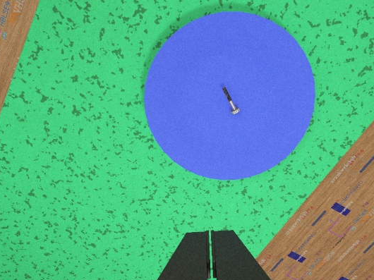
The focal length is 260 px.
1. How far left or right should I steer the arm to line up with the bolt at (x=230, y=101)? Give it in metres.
0.042 to the right
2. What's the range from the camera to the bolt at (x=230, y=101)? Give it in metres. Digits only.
0.395
